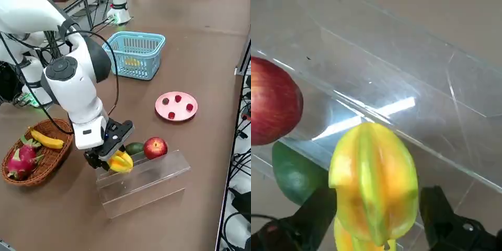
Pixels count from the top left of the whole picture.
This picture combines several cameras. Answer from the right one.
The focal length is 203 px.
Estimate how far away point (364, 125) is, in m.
0.174
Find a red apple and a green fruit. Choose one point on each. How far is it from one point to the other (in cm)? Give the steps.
Red apple: pixel (260, 101), depth ≈ 15.5 cm
Green fruit: pixel (298, 174), depth ≈ 23.2 cm
Gap in the image plane ≈ 7.5 cm
Depth gap = 23.2 - 15.5 = 7.7 cm
Total distance = √(gap in the image plane² + depth gap²) = √(7.5² + 7.7²) = 10.7 cm
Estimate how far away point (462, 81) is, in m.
0.293
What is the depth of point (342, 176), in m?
0.154
